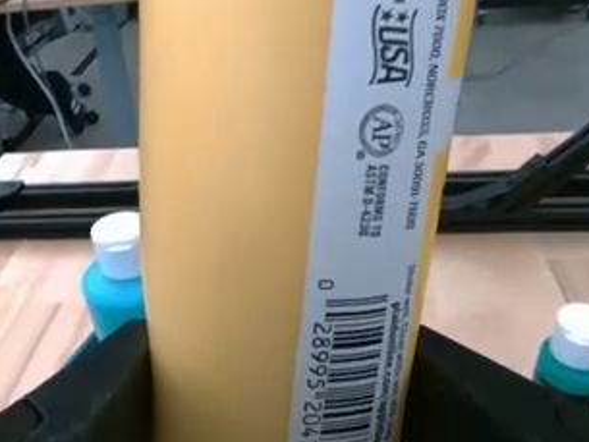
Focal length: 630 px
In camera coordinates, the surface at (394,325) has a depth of 86 mm.
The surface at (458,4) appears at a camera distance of 76 mm.
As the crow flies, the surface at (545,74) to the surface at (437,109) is 3276 mm.
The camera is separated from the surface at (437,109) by 79 mm.
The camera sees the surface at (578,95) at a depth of 2874 mm.
